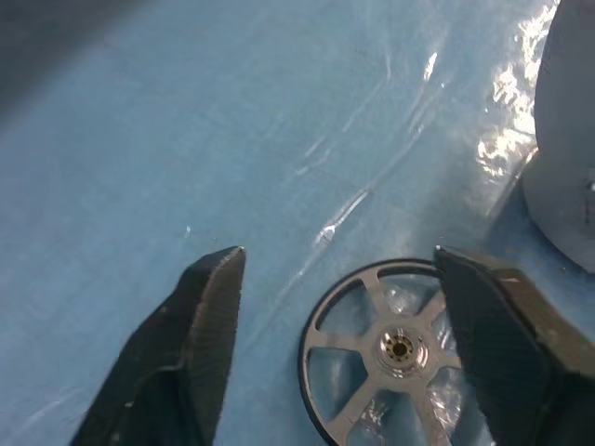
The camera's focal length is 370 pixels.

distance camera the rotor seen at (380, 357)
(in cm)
15.4 centimetres

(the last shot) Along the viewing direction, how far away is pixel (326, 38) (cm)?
25.3 centimetres

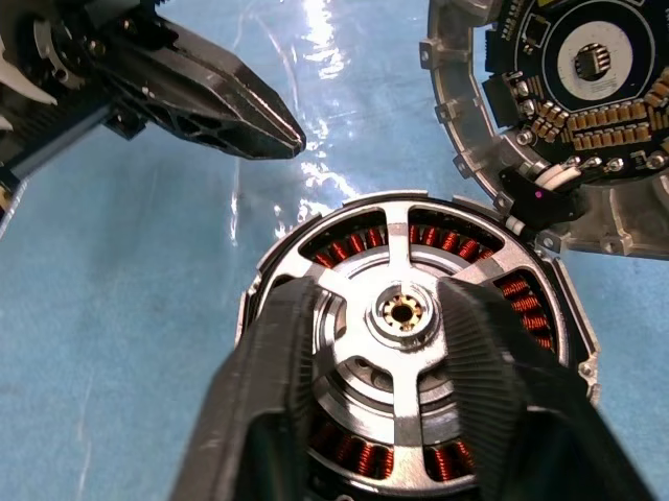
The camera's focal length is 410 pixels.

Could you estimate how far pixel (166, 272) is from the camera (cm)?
17.1 centimetres

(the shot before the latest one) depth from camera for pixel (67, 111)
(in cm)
24.2 centimetres

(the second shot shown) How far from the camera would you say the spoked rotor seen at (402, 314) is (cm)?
9.8 centimetres

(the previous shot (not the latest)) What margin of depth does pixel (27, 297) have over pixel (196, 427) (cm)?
12.0 centimetres

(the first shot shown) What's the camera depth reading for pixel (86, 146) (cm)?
22.8 centimetres

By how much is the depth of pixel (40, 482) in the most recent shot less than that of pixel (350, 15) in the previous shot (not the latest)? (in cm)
12.9 centimetres

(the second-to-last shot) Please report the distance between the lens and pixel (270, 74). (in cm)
24.3 centimetres

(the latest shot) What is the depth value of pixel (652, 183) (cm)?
8.6 centimetres

